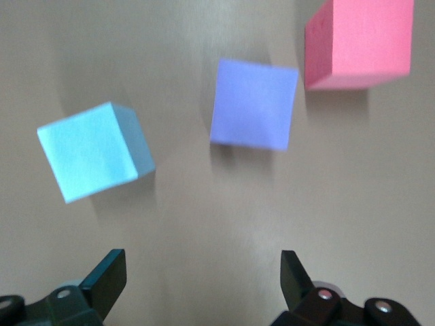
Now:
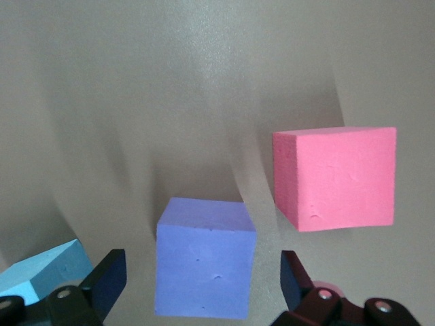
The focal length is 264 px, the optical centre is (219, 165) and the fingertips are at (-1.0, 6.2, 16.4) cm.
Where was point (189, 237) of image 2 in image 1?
[244, 71]
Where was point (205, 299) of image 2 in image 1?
[254, 126]
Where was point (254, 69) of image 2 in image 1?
out of view
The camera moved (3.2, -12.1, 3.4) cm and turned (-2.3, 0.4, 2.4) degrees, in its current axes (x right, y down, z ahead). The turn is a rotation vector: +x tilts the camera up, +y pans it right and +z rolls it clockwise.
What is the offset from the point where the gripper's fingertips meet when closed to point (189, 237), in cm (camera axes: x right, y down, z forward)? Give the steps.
Same point in image 1: (244, 71)
Lens distortion: small
With the camera's turn undone = (244, 71) rotated by (2.3, -0.4, -2.4) degrees = (238, 58)
Shift in y = 58 - 237 = -179 px
Pixels from centre = 58 - 165 = -107 px
Depth = (focal length · move down - pixels from centre · move ahead) / shift = (264 · (-12.1) - (-107) · 3.4) / (-179) = (-3194.4 - (-363.8)) / (-179) = -2830.6 / (-179) = 15.8 cm
Right of the camera = (x - centre x) · depth / focal length = (189 - 219) · 15.8 / 264 = -1.8 cm
Down from the camera = (y - centre y) · depth / focal length = (237 - 165) · 15.8 / 264 = 4.3 cm
From the fingertips = (right, down, depth) - fingertips = (-1.8, 4.3, 15.8) - (-1.0, 6.2, 16.4) = (-0.8, -1.9, -0.6) cm
If I closed now, would that point be between the fingertips? no
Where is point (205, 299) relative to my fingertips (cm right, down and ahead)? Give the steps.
Same point in image 1: (254, 126)
Lens distortion: small
With the camera's turn undone = (254, 126) rotated by (2.3, -0.4, -2.4) degrees = (250, 114)
Shift in y = 114 - 299 = -185 px
Pixels from centre = 114 - 165 = -51 px
Depth = (focal length · move down - pixels from centre · move ahead) / shift = (264 · (-12.1) - (-51) · 3.4) / (-185) = (-3194.4 - (-173.4)) / (-185) = -3021 / (-185) = 16.3 cm
Right of the camera = (x - centre x) · depth / focal length = (205 - 219) · 16.3 / 264 = -0.9 cm
Down from the camera = (y - centre y) · depth / focal length = (299 - 165) · 16.3 / 264 = 8.3 cm
From the fingertips = (right, down, depth) - fingertips = (-0.9, 8.3, 16.3) - (-1.0, 6.2, 16.4) = (0.1, 2.1, -0.1) cm
If I closed now, would that point be between the fingertips? no
